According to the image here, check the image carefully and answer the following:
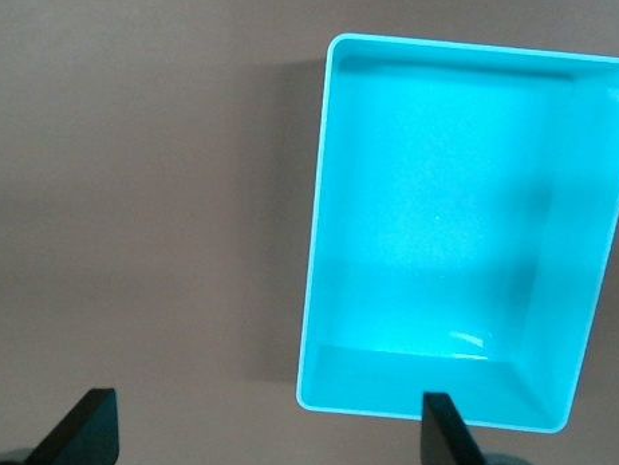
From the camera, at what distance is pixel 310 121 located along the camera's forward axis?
17.31 inches

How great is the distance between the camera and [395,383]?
0.461 metres

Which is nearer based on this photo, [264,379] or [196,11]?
[196,11]

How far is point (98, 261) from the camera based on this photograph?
487 millimetres

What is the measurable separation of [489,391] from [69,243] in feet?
1.331

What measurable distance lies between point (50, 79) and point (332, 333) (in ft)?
1.121

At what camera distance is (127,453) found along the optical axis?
550mm

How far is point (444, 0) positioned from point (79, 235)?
0.379 metres

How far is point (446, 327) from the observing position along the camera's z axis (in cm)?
50.4

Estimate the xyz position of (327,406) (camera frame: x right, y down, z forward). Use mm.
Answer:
(14, 138, 417)

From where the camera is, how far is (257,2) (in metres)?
0.410

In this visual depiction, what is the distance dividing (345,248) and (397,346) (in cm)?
11.4

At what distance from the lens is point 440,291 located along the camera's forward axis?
19.44 inches

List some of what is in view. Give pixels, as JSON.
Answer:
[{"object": "bin", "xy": [320, 227]}]

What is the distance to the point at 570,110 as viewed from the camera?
1.422 ft

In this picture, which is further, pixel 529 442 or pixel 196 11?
pixel 529 442

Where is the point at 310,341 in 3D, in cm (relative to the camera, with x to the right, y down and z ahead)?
(0.1, 9.0, 43.4)
